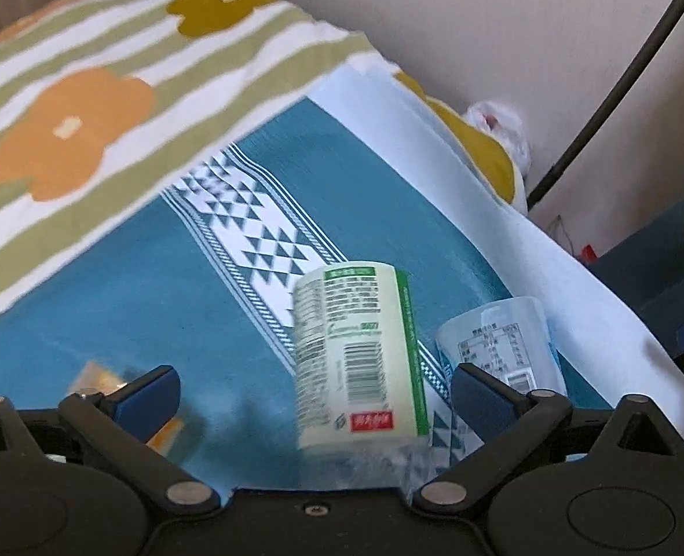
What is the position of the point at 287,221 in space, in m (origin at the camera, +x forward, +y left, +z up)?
(0.278, 0.035, 0.037)

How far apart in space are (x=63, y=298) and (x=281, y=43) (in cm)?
52.1

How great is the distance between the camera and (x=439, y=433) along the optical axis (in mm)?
213

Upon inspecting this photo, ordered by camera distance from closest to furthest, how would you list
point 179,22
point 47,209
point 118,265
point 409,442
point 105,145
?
point 409,442
point 118,265
point 47,209
point 105,145
point 179,22

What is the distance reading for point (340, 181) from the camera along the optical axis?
0.971 ft

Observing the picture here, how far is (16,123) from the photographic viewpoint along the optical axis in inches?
21.23

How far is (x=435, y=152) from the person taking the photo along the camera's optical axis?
0.270m

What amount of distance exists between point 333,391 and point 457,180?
0.155 meters

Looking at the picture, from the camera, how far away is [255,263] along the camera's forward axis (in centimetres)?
26.3

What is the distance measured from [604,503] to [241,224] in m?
0.255

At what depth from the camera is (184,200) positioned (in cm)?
28.7

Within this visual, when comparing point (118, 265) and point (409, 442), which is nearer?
point (409, 442)

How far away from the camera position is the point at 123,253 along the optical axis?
26.0 cm

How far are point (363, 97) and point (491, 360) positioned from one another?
0.223m

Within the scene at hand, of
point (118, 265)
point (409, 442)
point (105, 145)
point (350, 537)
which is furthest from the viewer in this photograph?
point (105, 145)

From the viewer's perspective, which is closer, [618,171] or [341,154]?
[341,154]

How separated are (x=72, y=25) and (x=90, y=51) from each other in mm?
145

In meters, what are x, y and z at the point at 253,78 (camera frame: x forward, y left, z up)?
(0.566, 0.124, 0.287)

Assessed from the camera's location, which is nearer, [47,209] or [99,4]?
[47,209]

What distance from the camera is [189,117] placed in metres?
0.549

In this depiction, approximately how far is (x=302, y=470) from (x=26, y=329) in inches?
7.80

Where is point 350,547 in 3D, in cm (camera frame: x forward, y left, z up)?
(5.1, -0.2, -3.7)

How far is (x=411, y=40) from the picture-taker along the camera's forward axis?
73.9 centimetres
